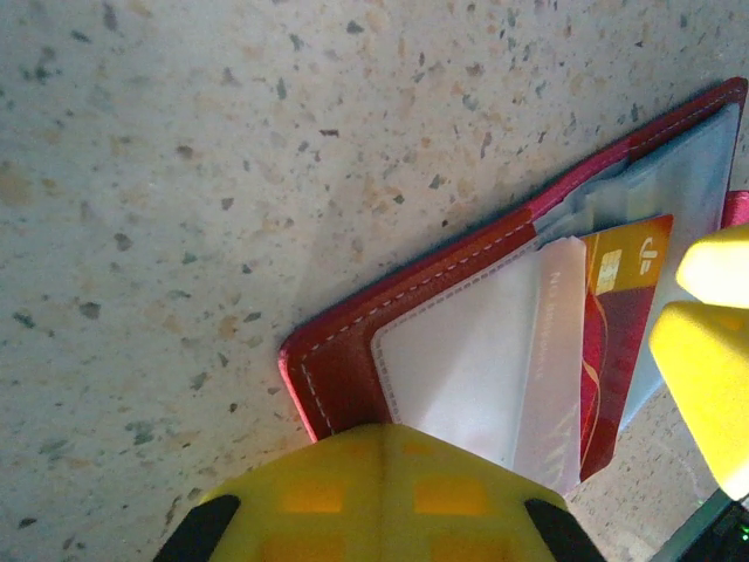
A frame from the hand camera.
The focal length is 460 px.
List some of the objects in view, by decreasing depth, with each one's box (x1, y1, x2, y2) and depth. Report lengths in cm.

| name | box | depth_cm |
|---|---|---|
| red and yellow card | [580, 215, 673, 480] | 11.8 |
| red leather wallet | [279, 78, 749, 479] | 7.8 |

